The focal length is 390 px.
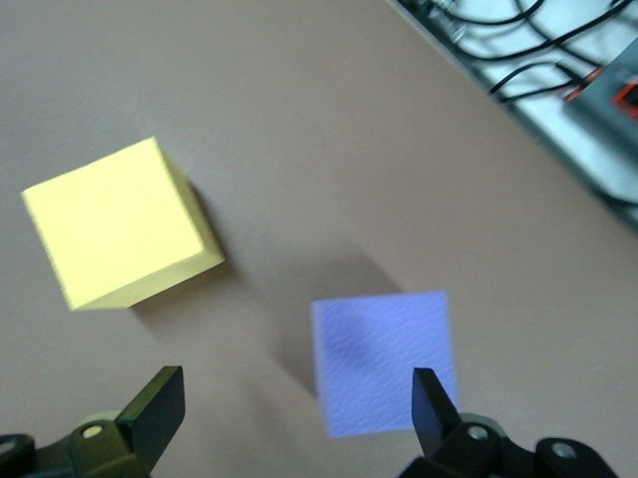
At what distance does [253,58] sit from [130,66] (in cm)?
8.0

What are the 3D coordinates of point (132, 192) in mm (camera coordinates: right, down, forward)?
(-88, -24, 178)

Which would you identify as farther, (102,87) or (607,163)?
(607,163)

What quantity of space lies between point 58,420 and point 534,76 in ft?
1.254

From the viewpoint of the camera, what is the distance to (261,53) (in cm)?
25.7

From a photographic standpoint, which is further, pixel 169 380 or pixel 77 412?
pixel 77 412

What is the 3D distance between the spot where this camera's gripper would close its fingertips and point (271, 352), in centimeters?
7.0

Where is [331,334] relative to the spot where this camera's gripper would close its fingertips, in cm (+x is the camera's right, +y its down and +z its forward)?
(1.5, -2.1, 1.2)

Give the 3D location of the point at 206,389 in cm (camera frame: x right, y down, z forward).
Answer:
(-6.8, 8.6, 22.5)

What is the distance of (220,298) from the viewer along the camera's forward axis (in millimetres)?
233

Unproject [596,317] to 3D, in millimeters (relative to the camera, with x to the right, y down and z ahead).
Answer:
(180, 48, 251)

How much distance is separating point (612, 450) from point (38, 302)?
361mm

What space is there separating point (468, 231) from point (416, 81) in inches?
4.29

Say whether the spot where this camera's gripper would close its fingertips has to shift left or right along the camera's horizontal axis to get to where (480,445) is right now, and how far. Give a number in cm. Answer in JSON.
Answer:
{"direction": "right", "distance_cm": 5.1}

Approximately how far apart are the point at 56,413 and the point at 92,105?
0.611 ft

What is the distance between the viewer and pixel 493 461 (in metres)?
0.095

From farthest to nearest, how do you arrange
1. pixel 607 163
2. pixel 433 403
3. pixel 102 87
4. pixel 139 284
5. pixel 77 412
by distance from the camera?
1. pixel 607 163
2. pixel 102 87
3. pixel 77 412
4. pixel 139 284
5. pixel 433 403

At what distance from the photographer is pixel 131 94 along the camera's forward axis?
0.807 feet

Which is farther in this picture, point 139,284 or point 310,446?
point 310,446

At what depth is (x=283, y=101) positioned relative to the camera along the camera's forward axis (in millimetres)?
254

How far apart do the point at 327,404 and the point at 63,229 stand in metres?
0.143

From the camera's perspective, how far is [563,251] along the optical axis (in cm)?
25.6

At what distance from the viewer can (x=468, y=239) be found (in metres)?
0.251

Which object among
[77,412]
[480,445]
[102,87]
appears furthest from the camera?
[102,87]

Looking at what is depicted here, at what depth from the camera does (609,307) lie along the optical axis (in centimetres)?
25.3

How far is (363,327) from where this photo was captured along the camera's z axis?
0.178 m

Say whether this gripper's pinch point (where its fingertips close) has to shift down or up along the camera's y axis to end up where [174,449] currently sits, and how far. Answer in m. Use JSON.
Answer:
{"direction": "down", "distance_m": 0.056}
